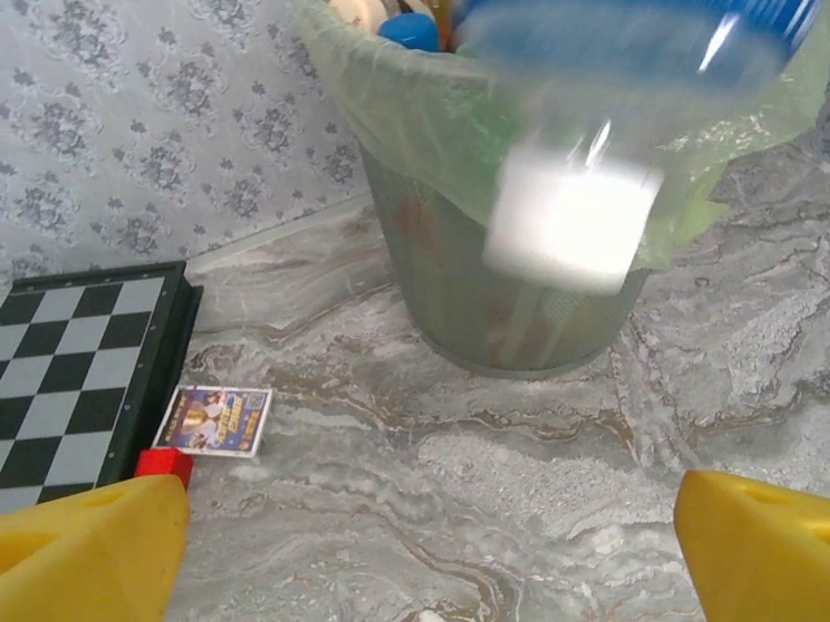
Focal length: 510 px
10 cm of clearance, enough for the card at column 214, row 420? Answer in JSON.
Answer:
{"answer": true}
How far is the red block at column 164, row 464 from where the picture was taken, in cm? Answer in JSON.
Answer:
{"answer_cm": 38.5}
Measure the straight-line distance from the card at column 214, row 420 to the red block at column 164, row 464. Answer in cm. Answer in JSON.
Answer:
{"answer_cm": 4.9}
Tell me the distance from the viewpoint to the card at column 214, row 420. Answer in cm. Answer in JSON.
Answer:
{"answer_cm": 41.7}
